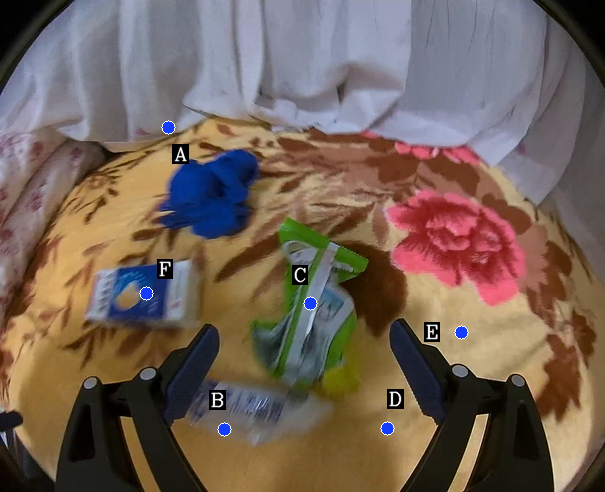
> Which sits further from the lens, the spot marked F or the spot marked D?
The spot marked F
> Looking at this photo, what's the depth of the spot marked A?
0.374 metres
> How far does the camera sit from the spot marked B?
0.107 metres
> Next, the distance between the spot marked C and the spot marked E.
0.138 metres
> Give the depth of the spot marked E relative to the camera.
0.159 metres
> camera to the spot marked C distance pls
0.135 metres
